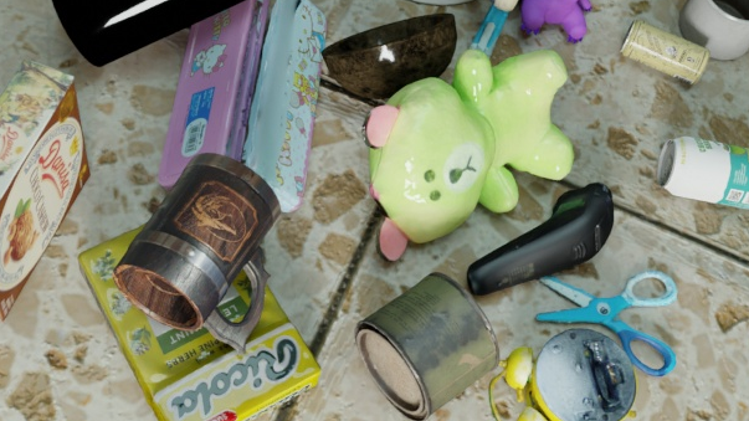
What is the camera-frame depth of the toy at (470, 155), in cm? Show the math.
Opposite edges: (559, 55), (387, 258)
True size across the line of sight ≈ 22.6 cm
Size in pixels = sqrt((559 - 387)^2 + (258 - 55)^2) = 266 px
Focal length ≈ 1140 px
Depth = focal length * true size / size in pixels = 1140 * 22.6 / 266 = 96.9 cm
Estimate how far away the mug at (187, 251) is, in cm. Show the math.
Opposite edges: (258, 175), (166, 325)
True size across the line of sight ≈ 13.0 cm
Size in pixels = sqrt((258 - 166)^2 + (325 - 175)^2) = 176 px
Depth = focal length * true size / size in pixels = 1140 * 13.0 / 176 = 84.2 cm
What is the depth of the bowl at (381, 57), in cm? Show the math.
Opposite edges: (328, 75), (456, 33)
True size across the line of sight ≈ 11.9 cm
Size in pixels = sqrt((456 - 328)^2 + (75 - 33)^2) = 135 px
Depth = focal length * true size / size in pixels = 1140 * 11.9 / 135 = 100.5 cm
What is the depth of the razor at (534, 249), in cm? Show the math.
Opposite edges: (473, 294), (610, 190)
True size across the line of sight ≈ 14.7 cm
Size in pixels = sqrt((610 - 473)^2 + (294 - 190)^2) = 172 px
Depth = focal length * true size / size in pixels = 1140 * 14.7 / 172 = 97.4 cm
